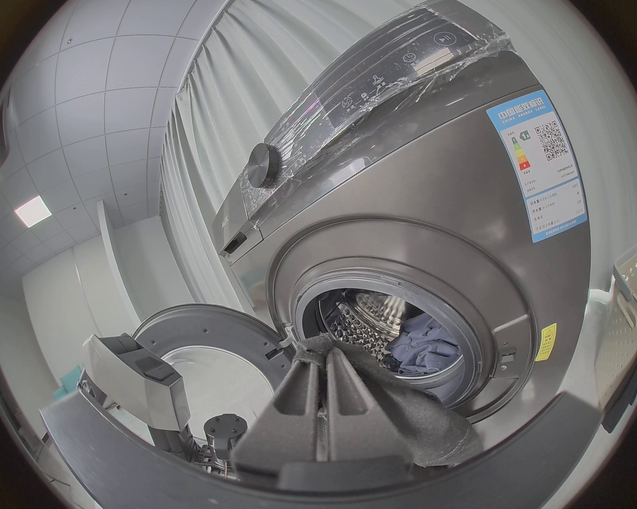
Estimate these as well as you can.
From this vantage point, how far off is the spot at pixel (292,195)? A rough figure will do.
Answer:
I'd estimate 0.21 meters.
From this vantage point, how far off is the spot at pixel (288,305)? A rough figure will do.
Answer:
I'd estimate 0.34 meters.
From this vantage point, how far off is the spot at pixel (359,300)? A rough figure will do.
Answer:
I'd estimate 0.62 meters.
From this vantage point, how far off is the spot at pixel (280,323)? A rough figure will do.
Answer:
I'd estimate 0.39 meters.
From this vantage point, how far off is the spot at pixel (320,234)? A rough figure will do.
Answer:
I'd estimate 0.22 meters.
